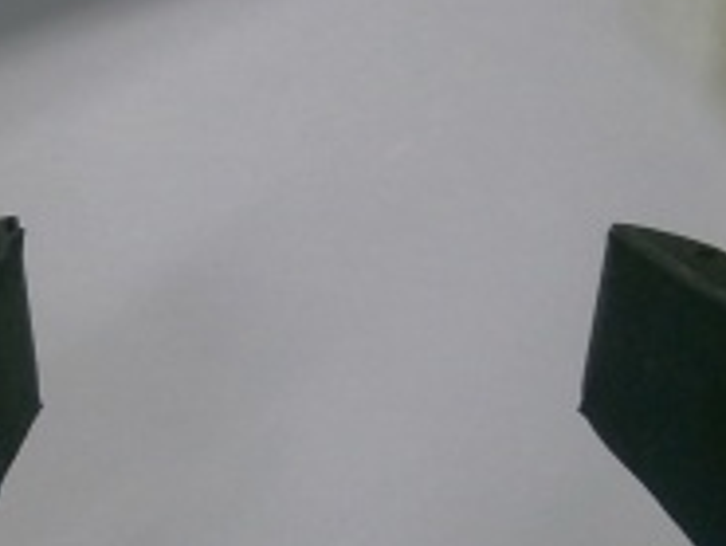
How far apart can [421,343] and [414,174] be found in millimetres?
56

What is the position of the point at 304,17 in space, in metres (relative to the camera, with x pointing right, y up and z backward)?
(-0.020, 0.082, -0.276)

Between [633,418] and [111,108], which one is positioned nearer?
[633,418]

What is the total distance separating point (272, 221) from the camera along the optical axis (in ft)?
0.754

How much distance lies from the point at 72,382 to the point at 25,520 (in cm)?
3.3

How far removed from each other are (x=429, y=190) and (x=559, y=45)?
94 millimetres

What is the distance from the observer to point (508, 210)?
263 millimetres

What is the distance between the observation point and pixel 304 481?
195 millimetres

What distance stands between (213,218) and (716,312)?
154 millimetres

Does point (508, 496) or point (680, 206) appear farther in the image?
point (680, 206)

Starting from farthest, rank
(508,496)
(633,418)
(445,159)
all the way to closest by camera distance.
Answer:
(445,159), (508,496), (633,418)

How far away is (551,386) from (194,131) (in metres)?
0.120

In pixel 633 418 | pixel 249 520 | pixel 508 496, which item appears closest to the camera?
pixel 633 418

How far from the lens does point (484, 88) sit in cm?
28.8

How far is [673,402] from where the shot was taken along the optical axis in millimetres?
97

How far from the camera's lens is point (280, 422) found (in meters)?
0.200

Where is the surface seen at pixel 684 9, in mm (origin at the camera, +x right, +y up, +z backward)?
(124, 103, -354)

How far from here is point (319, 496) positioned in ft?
0.638

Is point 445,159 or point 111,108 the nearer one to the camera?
point 111,108

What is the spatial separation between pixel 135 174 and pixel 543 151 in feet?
0.435

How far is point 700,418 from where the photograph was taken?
94mm

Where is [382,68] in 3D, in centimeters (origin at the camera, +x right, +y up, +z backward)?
(0.5, 6.5, -27.6)

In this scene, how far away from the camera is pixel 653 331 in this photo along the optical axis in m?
0.101
